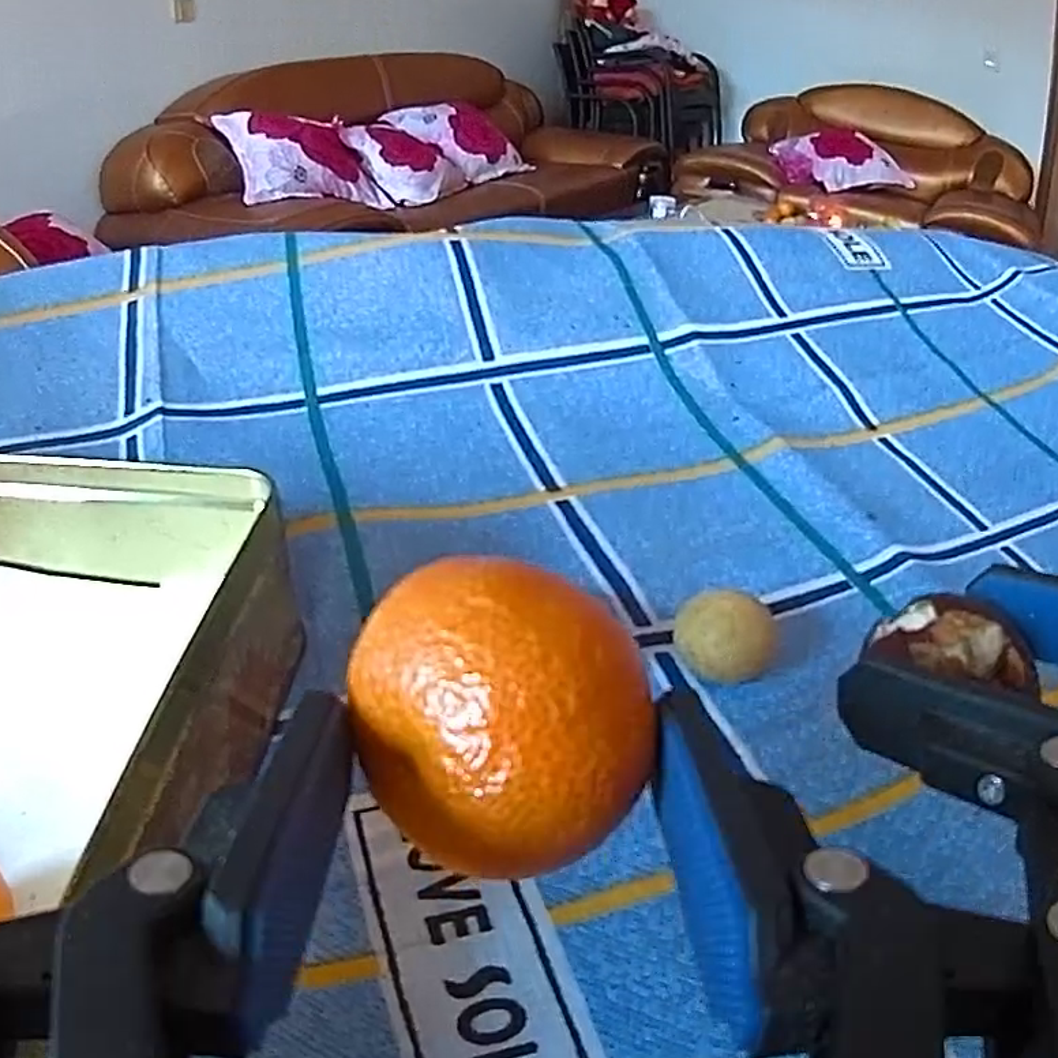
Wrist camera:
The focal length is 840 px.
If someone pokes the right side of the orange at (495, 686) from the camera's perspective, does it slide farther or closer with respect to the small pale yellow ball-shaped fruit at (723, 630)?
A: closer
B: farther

B

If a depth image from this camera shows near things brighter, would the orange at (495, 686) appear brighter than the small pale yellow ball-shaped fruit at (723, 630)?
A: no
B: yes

B

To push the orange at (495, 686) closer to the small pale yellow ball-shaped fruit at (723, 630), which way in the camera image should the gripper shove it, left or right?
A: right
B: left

A

